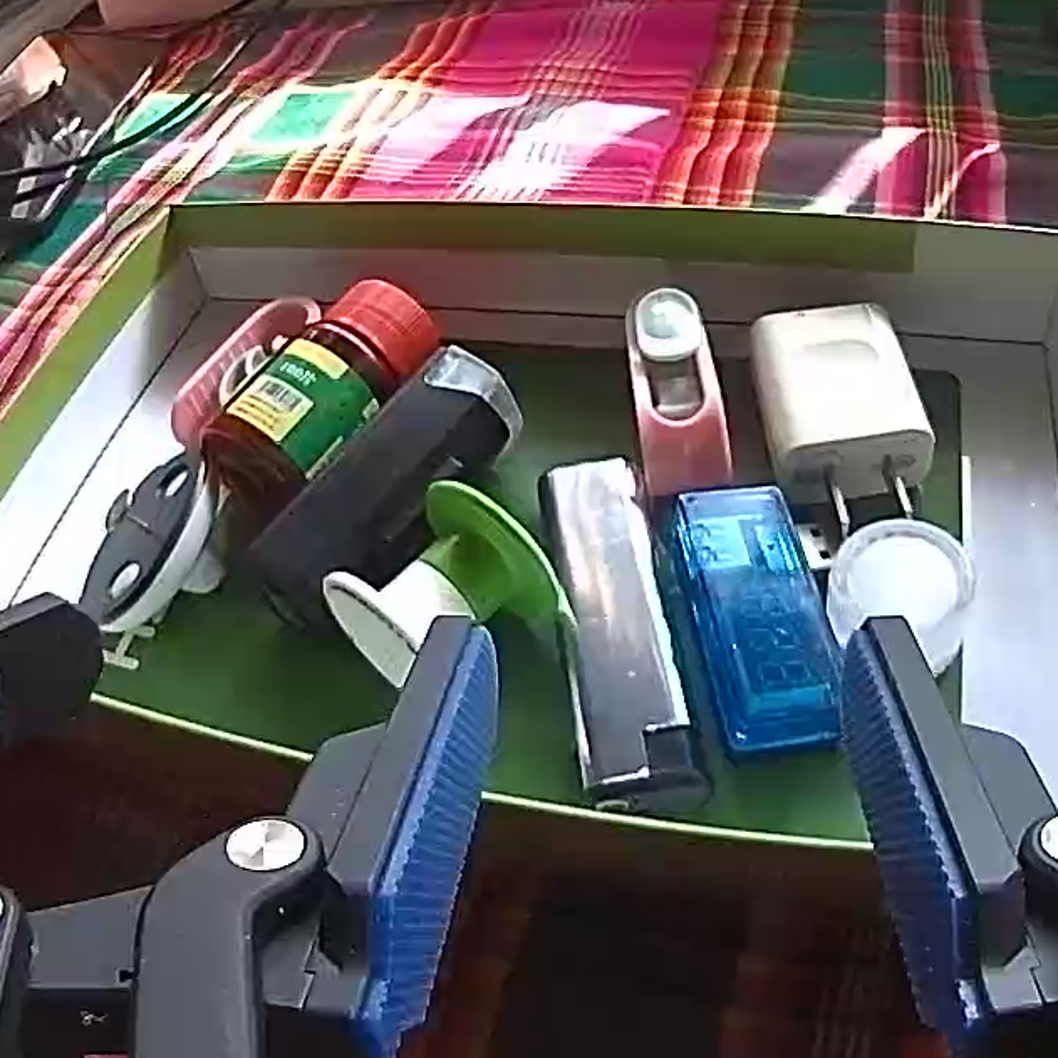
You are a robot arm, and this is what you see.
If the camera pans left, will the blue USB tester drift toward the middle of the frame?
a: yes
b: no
b: no
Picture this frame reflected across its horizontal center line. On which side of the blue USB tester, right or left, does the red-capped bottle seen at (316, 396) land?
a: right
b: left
b: left
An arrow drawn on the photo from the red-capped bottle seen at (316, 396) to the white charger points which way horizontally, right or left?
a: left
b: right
b: right
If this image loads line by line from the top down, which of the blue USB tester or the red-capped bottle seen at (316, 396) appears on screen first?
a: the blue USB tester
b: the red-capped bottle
b: the red-capped bottle
